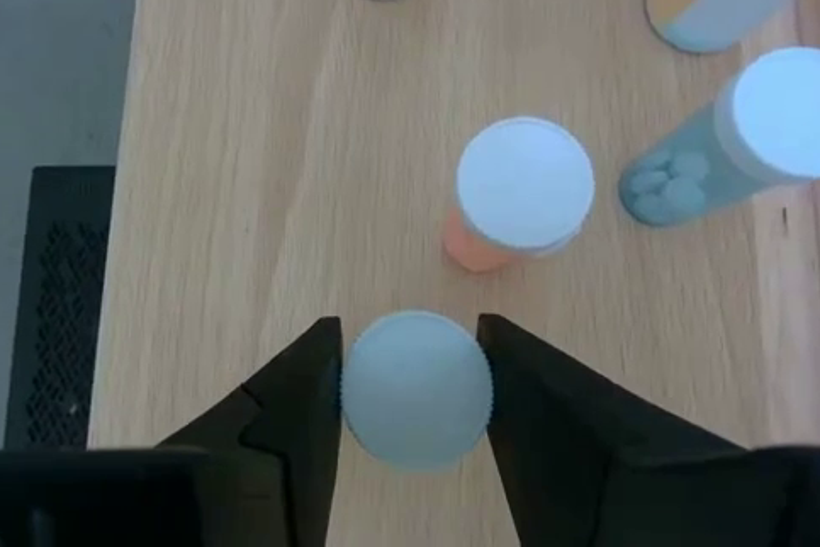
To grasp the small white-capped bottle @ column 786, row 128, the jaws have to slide right.
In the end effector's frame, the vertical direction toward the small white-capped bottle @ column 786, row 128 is up.
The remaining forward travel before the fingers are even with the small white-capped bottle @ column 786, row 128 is 0.8 centimeters.
